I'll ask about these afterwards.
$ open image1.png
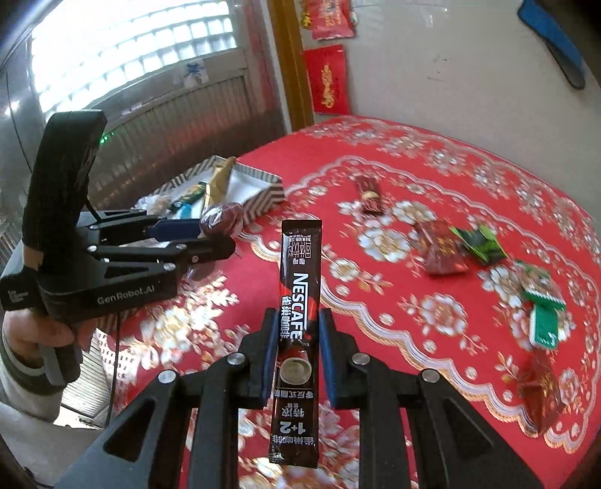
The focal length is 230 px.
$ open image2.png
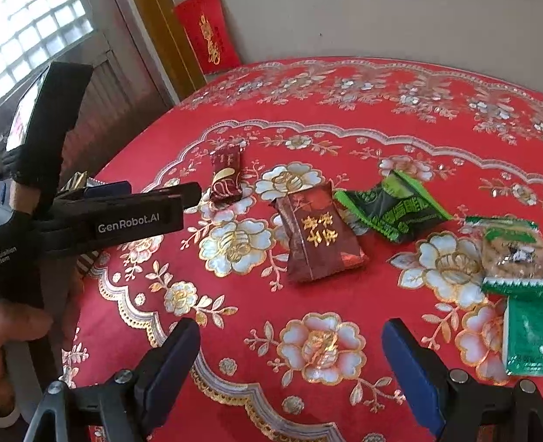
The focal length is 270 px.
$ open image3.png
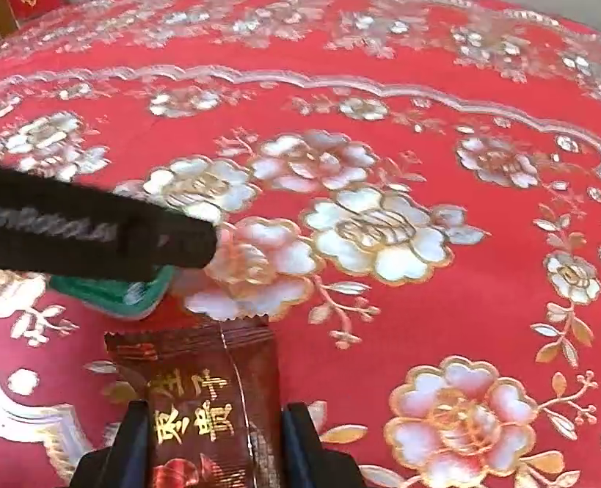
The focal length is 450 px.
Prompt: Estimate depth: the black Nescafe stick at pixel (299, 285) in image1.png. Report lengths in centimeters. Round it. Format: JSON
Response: {"answer_cm": 13}

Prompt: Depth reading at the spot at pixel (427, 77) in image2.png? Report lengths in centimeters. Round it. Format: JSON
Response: {"answer_cm": 34}

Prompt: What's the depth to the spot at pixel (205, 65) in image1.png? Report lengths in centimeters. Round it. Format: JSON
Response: {"answer_cm": 46}

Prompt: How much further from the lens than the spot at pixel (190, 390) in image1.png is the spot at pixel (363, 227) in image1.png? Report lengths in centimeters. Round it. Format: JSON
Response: {"answer_cm": 21}

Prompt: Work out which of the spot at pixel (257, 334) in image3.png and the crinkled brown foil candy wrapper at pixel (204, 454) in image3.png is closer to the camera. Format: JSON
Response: {"answer": "crinkled brown foil candy wrapper at pixel (204, 454) in image3.png"}

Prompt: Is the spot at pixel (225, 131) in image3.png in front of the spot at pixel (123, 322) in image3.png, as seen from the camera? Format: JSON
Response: {"answer": false}

